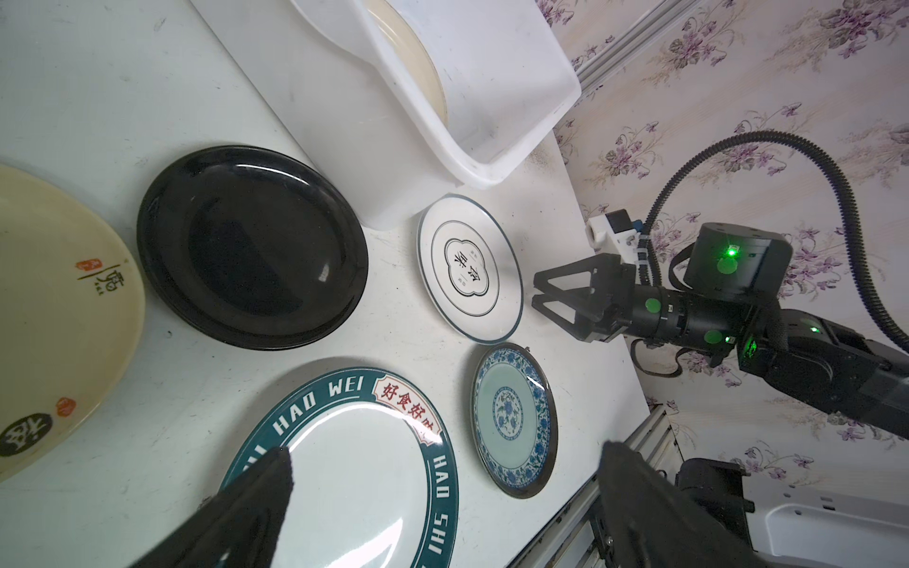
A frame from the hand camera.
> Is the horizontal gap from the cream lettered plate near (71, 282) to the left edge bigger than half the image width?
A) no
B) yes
A
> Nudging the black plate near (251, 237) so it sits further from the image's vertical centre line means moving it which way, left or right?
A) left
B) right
A
